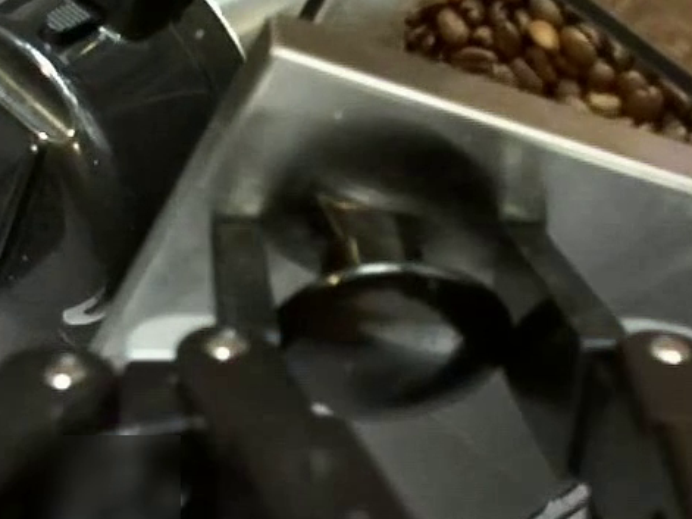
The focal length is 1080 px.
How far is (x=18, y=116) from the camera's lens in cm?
34.9

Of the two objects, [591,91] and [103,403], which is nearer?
[103,403]

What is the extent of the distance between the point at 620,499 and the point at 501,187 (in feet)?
0.189

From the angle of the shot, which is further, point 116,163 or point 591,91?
point 116,163

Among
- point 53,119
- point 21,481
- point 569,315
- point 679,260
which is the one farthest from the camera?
point 53,119

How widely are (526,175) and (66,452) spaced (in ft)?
0.295

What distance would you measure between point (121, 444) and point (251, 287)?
0.122ft

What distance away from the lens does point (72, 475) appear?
109 millimetres

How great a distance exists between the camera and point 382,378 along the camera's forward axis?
0.163 meters

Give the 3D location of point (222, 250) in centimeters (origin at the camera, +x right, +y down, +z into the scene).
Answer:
(-1.8, -0.1, 15.8)

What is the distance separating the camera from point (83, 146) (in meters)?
0.353

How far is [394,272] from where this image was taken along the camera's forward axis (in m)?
0.156

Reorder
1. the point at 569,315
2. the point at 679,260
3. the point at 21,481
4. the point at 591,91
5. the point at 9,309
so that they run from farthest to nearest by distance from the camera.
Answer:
the point at 9,309, the point at 591,91, the point at 679,260, the point at 569,315, the point at 21,481

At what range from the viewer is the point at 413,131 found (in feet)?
0.532

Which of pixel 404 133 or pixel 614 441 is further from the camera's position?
pixel 404 133

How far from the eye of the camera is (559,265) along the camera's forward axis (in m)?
0.159

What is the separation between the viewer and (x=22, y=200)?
36.2 cm

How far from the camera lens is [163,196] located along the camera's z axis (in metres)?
0.379

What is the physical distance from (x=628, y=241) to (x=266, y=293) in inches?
2.63

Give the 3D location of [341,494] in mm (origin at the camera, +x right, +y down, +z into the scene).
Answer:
(-1, 20, 95)

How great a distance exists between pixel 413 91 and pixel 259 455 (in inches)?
2.98

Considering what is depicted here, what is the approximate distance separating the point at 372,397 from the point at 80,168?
0.716ft

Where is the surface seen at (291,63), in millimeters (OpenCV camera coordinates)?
(-8, -28, 153)
